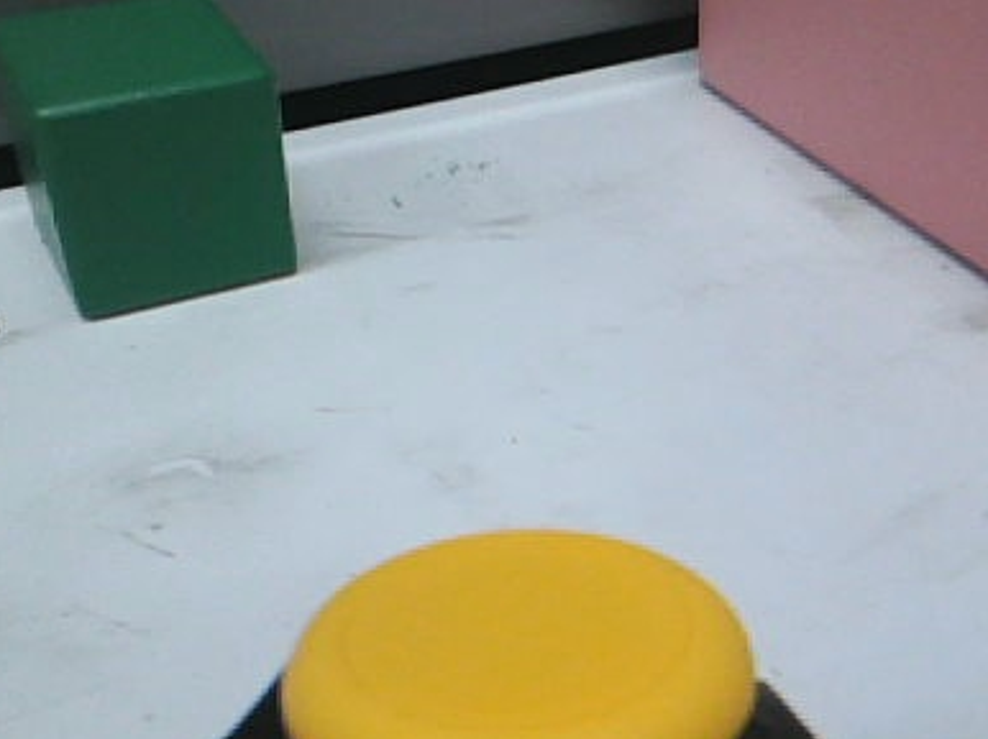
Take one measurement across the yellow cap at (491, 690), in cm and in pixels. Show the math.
Real span ≈ 3.7 cm
Endpoints: (286, 728), (745, 645)
Span in pixels = √((745 − 286)² + (728 − 645)²) = 466 px
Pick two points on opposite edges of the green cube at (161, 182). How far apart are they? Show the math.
Real span ≈ 6.4 cm
Endpoints: (121, 3), (187, 295)
Span in pixels = √((187 − 121)² + (295 − 3)²) = 299 px
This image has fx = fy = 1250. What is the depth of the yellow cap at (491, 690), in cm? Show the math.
Depth = focal length × real span ÷ span in pixels = 1250 × 3.7 ÷ 466 = 9.9 cm
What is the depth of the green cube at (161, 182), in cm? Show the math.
Depth = focal length × real span ÷ span in pixels = 1250 × 6.4 ÷ 299 = 26.8 cm
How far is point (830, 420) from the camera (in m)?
0.252
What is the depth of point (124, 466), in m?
0.235
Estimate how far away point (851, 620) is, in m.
0.213
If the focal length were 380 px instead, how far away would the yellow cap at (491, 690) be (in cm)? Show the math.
Depth = focal length × real span ÷ span in pixels = 380 × 3.7 ÷ 466 = 3.0 cm
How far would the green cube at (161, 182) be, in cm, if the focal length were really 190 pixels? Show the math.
Depth = focal length × real span ÷ span in pixels = 190 × 6.4 ÷ 299 = 4.1 cm
